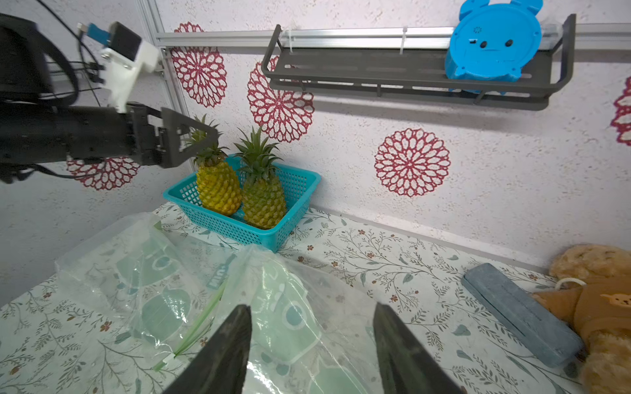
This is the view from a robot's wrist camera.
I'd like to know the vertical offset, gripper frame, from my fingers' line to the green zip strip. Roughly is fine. 12 in down
